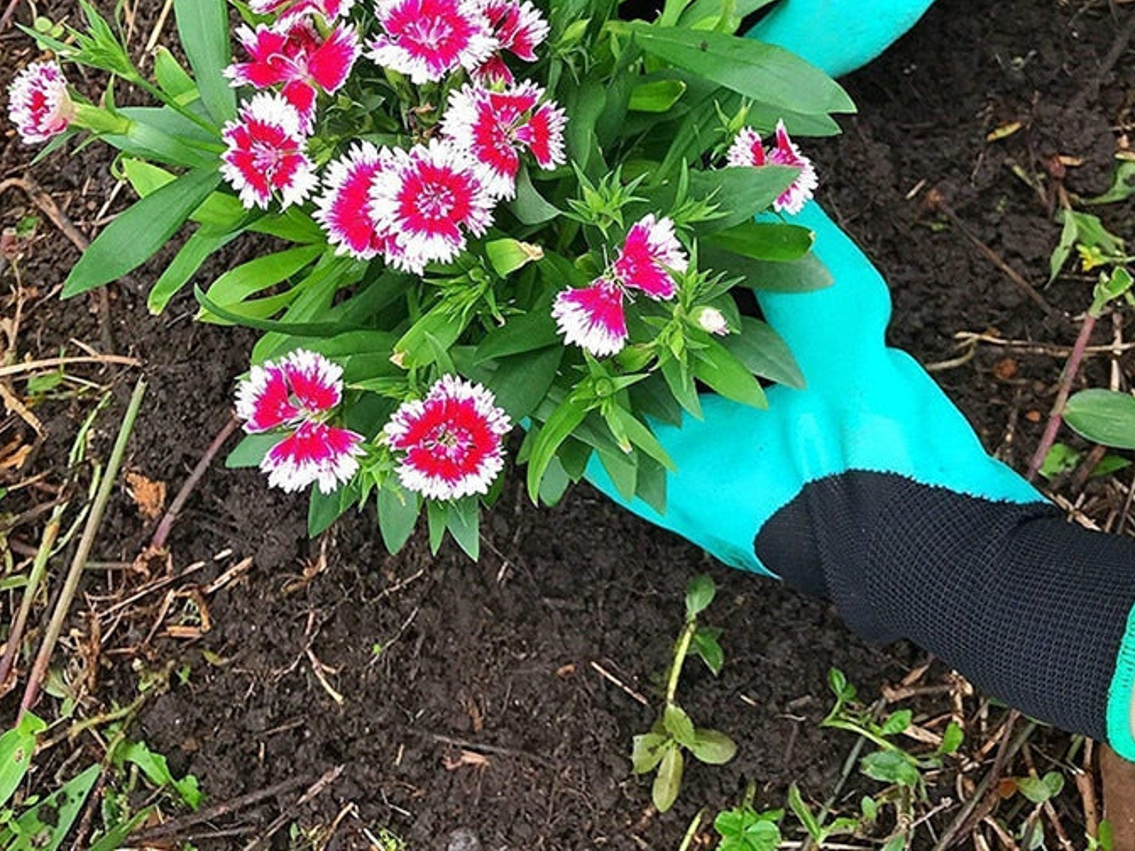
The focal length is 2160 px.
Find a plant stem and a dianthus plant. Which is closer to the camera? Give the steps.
Plant stem: at (83, 550), depth ~ 94.8 cm
Dianthus plant: at (464, 141), depth ~ 71.0 cm
Comparison: 71.0 < 94.8
Answer: dianthus plant
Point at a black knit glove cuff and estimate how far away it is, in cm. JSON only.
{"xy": [983, 589], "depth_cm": 86.0}
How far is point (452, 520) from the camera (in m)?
0.791
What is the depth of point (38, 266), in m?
0.990
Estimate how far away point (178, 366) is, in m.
0.956
